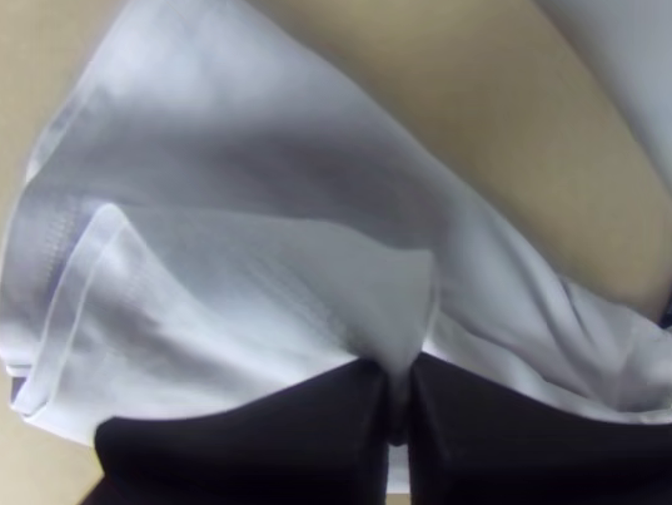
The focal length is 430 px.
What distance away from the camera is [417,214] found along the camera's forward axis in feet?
0.656

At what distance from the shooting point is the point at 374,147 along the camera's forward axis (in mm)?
180

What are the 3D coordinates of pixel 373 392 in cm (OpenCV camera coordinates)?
(0.6, 2.5, 7.4)

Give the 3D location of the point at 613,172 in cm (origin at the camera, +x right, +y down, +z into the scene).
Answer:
(25.7, -7.6, 33.8)

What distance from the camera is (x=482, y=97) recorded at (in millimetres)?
232

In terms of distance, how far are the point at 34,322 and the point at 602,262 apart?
40.2 centimetres

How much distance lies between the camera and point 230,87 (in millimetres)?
148

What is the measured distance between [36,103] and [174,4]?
64mm

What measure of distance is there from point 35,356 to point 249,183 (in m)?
0.104

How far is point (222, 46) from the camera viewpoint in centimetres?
14.7

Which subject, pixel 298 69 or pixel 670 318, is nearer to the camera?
pixel 298 69

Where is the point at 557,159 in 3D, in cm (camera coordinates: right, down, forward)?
(16.0, -6.8, 28.0)

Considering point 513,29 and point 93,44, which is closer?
point 93,44

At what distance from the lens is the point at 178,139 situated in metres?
0.145

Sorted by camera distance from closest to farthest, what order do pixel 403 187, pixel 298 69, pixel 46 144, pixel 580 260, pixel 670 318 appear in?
pixel 46 144
pixel 298 69
pixel 403 187
pixel 580 260
pixel 670 318

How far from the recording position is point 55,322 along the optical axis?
0.128 meters

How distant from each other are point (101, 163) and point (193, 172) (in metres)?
0.035

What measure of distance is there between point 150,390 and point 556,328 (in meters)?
0.258

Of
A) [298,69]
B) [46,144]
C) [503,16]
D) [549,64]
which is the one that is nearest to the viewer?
[46,144]

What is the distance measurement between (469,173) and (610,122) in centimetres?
21.9

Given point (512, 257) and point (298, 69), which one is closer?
point (298, 69)

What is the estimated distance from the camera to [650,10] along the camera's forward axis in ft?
1.179

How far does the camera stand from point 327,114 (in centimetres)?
16.5
